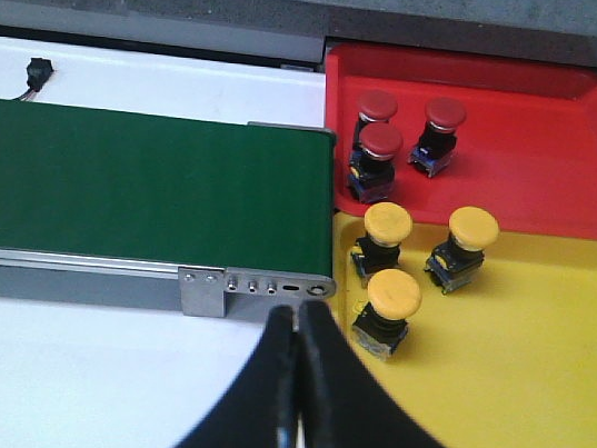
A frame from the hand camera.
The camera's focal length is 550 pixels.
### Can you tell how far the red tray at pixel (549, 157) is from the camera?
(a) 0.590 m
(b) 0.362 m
a

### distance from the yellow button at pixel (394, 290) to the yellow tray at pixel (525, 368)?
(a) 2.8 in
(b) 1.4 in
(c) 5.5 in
c

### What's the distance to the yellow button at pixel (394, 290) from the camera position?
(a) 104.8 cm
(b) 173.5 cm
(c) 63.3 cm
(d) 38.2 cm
d

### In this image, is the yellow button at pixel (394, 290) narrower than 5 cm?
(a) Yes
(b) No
a

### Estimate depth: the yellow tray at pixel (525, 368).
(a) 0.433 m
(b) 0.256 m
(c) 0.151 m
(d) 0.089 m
a

